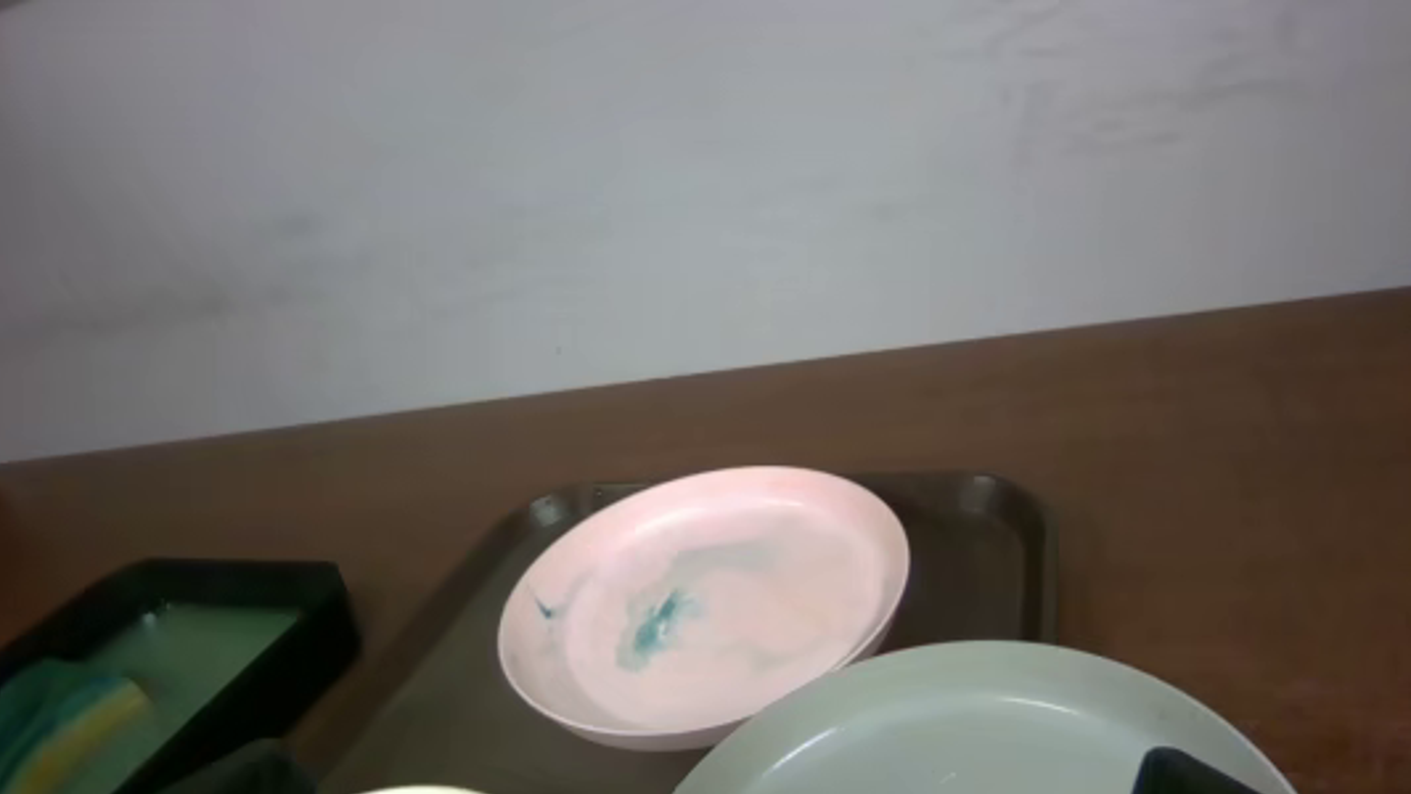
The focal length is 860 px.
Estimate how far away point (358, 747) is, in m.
0.376
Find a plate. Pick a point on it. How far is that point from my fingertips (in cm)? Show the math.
Where the fingertips would meet: pixel (710, 788), depth ≈ 9.5 cm
Plate: pixel (716, 591), depth ≈ 41.3 cm
Ahead = object depth - fingertip depth = 41.3 - 9.5 = 31.8 cm
Right of the fingertips ≈ 0.2 cm
Down from the fingertips ≈ 2.2 cm
Total distance = sqrt(ahead^2 + right^2 + down^2) = sqrt(31.8^2 + 0.2^2 + 2.2^2) = 31.9 cm
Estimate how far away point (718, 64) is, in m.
0.553
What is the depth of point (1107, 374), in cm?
51.8
